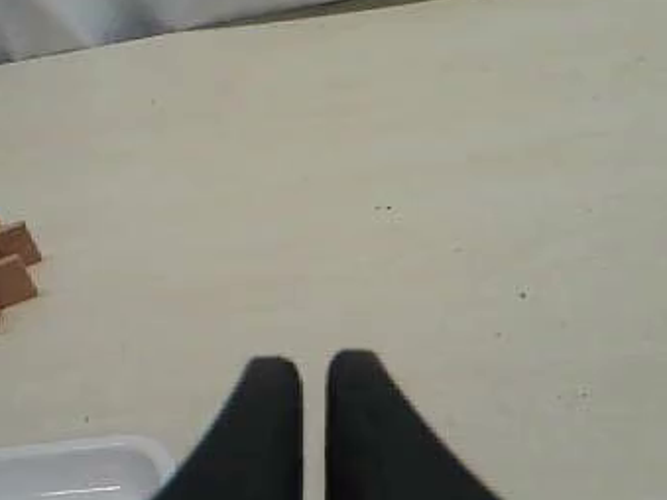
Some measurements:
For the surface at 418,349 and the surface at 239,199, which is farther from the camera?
The surface at 239,199
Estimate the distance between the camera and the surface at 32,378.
Roughly 43 cm
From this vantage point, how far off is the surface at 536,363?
Roughly 38 cm
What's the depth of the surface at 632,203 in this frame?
Roughly 44 cm
